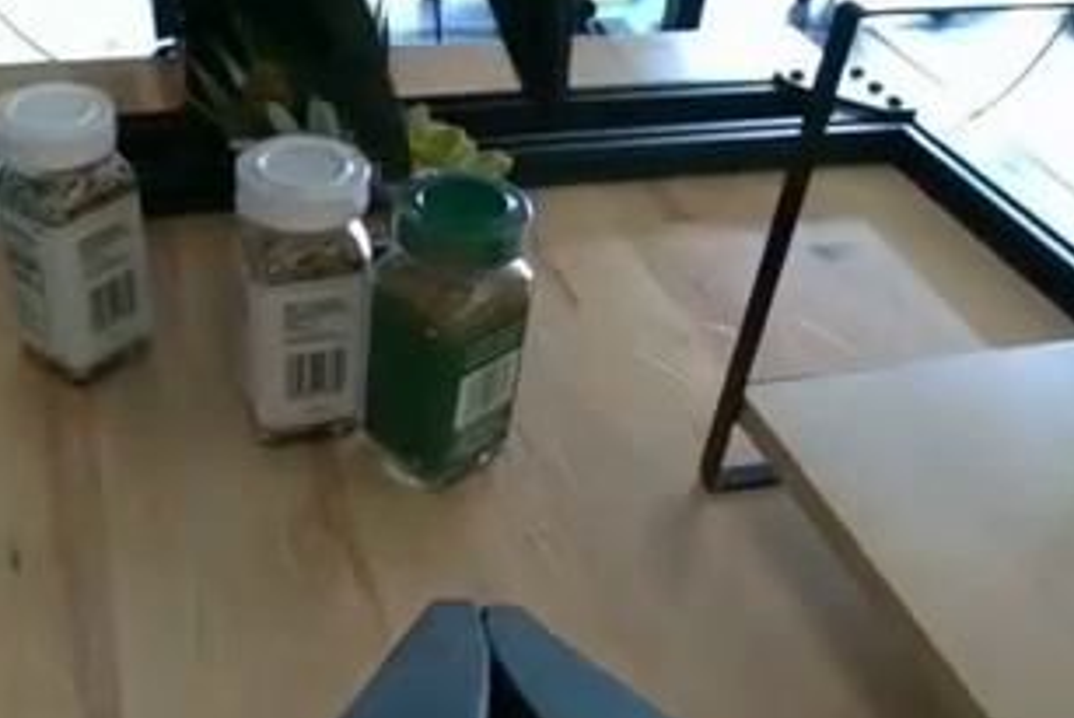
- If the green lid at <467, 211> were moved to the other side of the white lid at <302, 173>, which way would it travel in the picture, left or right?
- left
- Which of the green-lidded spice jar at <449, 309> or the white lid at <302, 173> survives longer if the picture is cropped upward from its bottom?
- the white lid
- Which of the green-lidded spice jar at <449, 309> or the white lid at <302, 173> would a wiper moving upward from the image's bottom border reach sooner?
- the green-lidded spice jar
